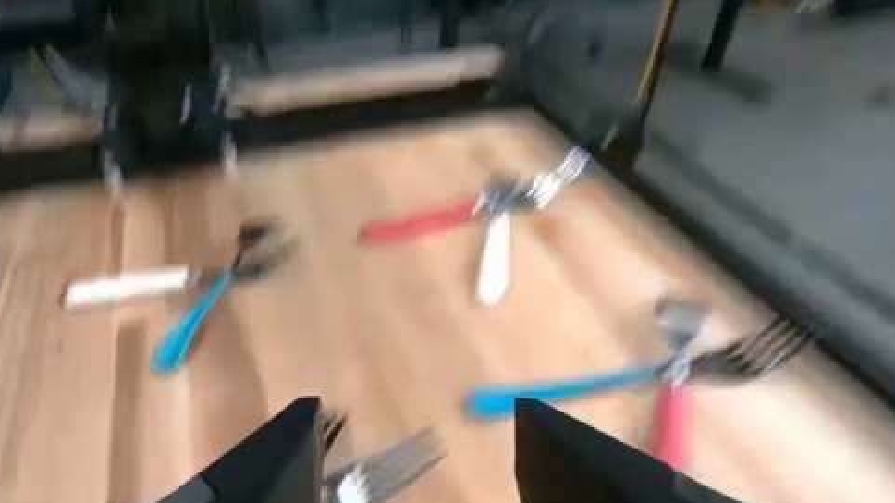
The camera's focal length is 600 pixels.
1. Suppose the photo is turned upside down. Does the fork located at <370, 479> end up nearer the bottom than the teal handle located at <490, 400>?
No
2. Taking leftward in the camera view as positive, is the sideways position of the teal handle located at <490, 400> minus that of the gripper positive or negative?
Negative
